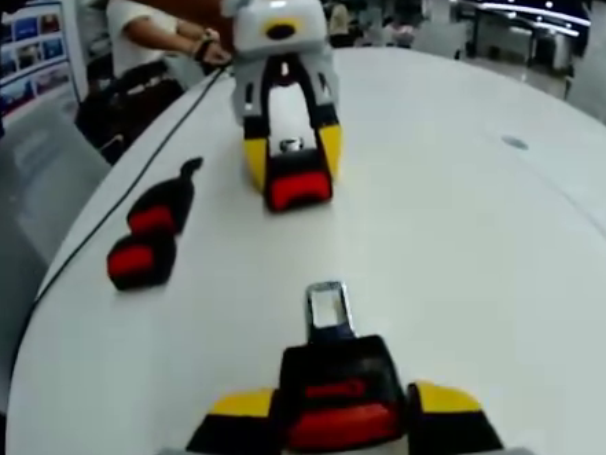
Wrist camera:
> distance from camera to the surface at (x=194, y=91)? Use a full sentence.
The surface at (x=194, y=91) sits 89.7 centimetres from the camera.
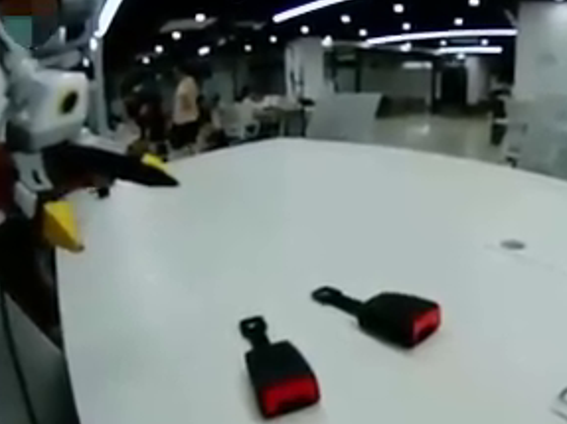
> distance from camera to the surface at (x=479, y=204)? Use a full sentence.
The surface at (x=479, y=204) sits 78.0 centimetres from the camera.
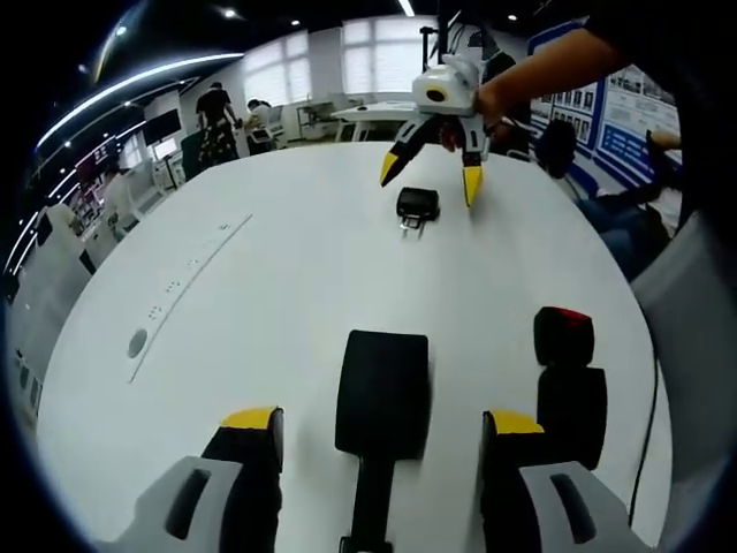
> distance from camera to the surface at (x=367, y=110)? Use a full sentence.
The surface at (x=367, y=110) sits 145.4 centimetres from the camera.
